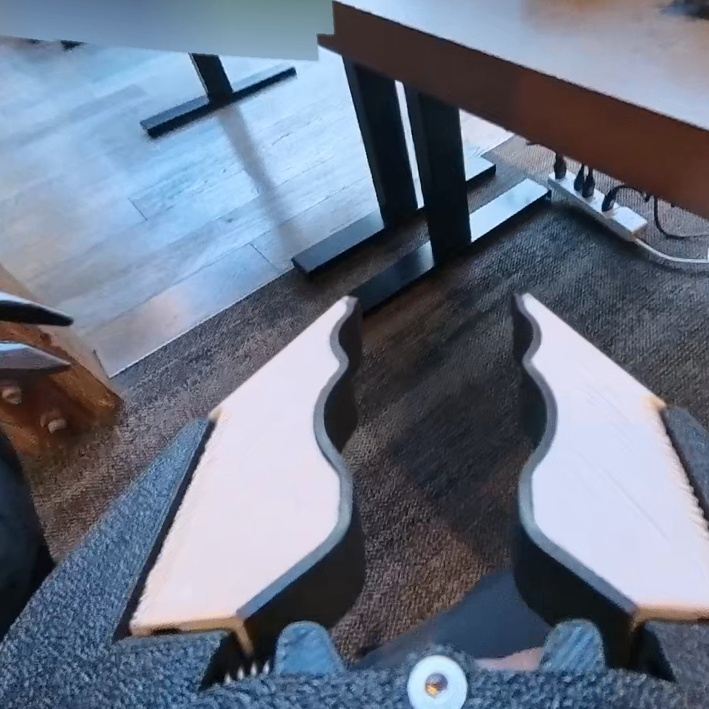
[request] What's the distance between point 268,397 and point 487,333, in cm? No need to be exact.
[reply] My estimate is 93 cm.
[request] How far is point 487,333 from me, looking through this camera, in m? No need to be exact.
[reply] Close to 0.99 m.
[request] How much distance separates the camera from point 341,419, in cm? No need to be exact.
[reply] Its depth is about 10 cm.
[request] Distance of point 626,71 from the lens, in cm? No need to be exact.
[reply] Its depth is about 18 cm.
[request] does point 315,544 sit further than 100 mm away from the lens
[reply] No.
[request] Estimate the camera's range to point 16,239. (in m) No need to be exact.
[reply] Its depth is about 1.63 m.
